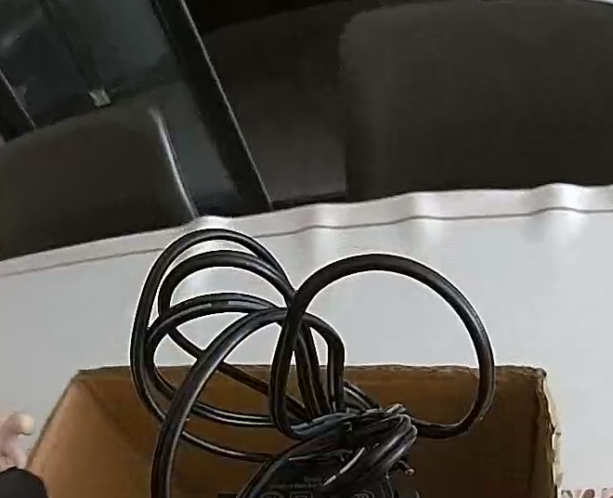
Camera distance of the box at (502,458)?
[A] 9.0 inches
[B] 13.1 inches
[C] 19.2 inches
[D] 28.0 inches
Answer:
[A]
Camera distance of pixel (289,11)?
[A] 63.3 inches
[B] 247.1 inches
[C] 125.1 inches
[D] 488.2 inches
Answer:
[C]
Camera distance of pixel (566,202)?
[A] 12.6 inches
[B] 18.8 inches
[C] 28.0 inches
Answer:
[B]
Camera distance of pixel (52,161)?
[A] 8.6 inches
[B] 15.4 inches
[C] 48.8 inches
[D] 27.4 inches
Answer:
[D]
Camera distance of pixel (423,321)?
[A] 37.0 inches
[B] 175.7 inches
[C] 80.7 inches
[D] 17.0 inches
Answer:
[D]
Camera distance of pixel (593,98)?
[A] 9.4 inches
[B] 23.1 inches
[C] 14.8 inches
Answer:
[B]
